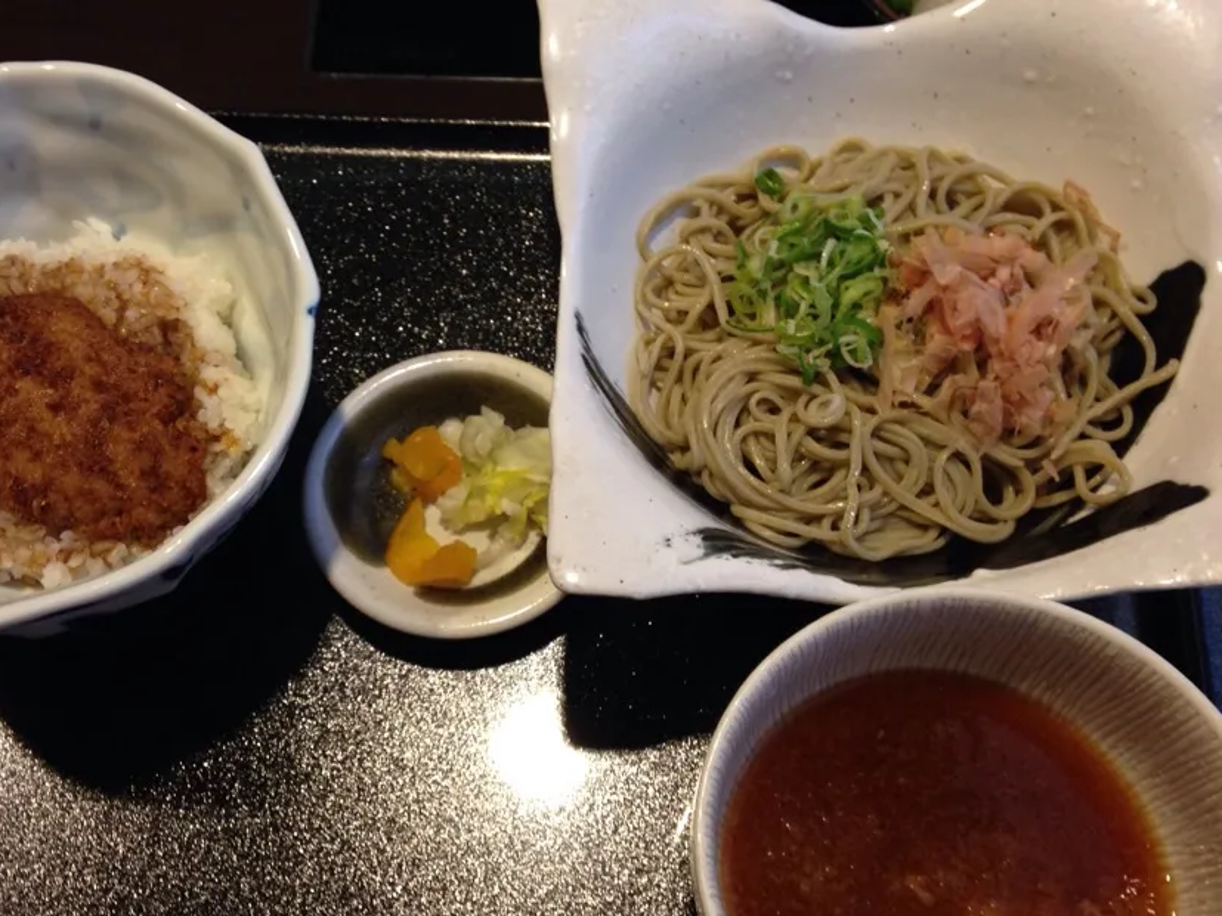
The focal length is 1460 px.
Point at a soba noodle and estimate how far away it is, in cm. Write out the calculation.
Pixel: (853, 415)
Opposite edges: (640, 336), (1163, 380)
Apparent size = sqrt((1163 - 640)^2 + (380 - 336)^2) = 525 px
True size ≈ 16.8 cm
Distance = focal length * true size / apparent size = 1460 * 16.8 / 525 = 46.7 cm
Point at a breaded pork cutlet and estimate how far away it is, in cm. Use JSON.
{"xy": [40, 418], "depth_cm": 43.5}
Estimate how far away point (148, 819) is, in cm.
44.1
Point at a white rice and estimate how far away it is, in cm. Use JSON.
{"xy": [120, 305], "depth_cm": 46.2}
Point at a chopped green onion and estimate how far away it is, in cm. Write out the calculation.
Pixel: (811, 281)
Opposite edges: (806, 192), (811, 381)
Apparent size = sqrt((811 - 806)^2 + (381 - 192)^2) = 189 px
True size ≈ 6.2 cm
Distance = focal length * true size / apparent size = 1460 * 6.2 / 189 = 47.9 cm
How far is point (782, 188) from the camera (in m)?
0.50
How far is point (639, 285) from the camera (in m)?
0.48
